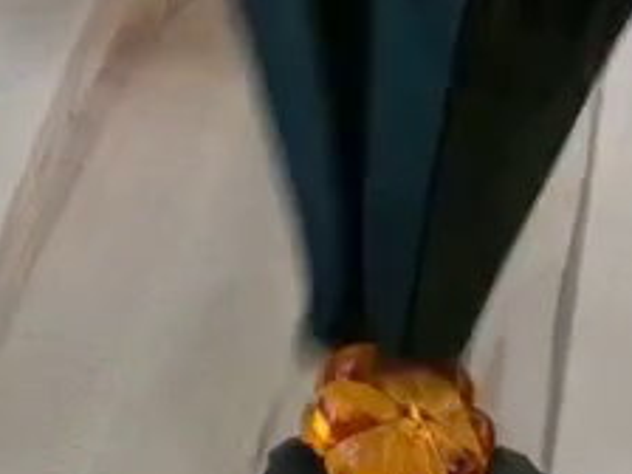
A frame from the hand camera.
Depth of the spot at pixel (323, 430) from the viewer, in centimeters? approximately 10.1 centimetres
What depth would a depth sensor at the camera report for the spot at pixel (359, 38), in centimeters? approximately 10.1 centimetres
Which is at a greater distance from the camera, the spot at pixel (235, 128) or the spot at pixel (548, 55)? the spot at pixel (235, 128)
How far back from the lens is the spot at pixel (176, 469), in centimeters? approximately 17.7 centimetres
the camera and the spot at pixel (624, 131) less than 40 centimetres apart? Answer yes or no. yes
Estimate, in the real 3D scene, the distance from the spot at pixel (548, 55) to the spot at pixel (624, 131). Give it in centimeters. approximately 14.2 centimetres
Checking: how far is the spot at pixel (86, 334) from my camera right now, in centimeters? approximately 19.8 centimetres
